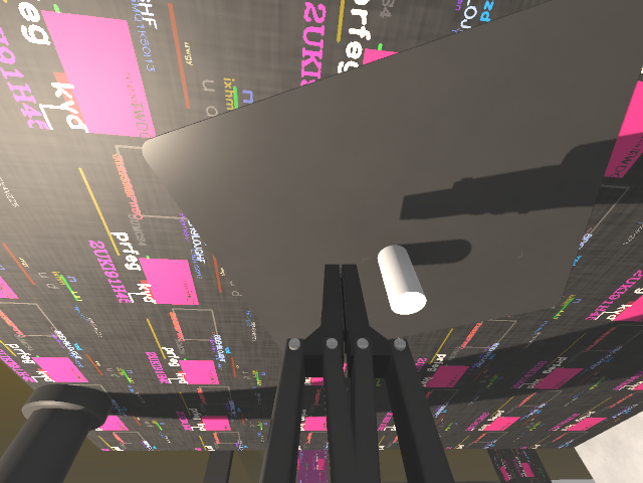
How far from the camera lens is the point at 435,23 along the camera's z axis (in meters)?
0.141

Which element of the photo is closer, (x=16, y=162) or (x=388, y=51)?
(x=388, y=51)

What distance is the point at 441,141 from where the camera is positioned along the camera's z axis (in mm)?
176

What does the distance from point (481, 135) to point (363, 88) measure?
79 mm

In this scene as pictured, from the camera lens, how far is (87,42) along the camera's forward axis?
14.2 cm

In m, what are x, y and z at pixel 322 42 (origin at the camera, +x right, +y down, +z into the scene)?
(0.000, -0.101, 0.145)

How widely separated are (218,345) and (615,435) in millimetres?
710

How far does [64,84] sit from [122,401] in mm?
399

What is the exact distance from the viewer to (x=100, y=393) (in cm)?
36.6

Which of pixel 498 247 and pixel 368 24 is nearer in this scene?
pixel 368 24

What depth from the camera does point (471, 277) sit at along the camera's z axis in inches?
9.90

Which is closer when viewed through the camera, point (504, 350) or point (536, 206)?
point (536, 206)

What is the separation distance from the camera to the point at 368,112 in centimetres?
16.4

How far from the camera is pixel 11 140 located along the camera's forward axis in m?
0.169

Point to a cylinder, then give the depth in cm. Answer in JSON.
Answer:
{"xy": [401, 281], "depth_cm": 19.6}

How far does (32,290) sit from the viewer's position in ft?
0.811

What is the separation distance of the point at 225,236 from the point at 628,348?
474 millimetres

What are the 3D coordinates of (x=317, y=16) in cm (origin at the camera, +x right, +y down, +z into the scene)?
(-0.2, -10.9, 13.8)
